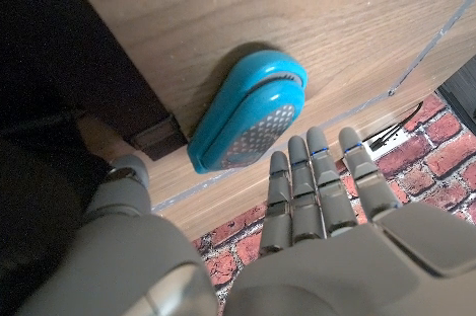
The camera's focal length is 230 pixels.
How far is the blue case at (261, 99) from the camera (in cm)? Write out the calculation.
True size ≈ 7.6 cm
Opposite edges: (218, 170), (288, 55)
Size in pixels = sqrt((288 - 218)^2 + (170 - 55)^2) = 135 px
Depth = focal length * true size / size in pixels = 230 * 7.6 / 135 = 12.9 cm
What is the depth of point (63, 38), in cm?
7.5
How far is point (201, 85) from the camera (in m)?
0.12
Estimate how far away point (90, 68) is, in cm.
8.7
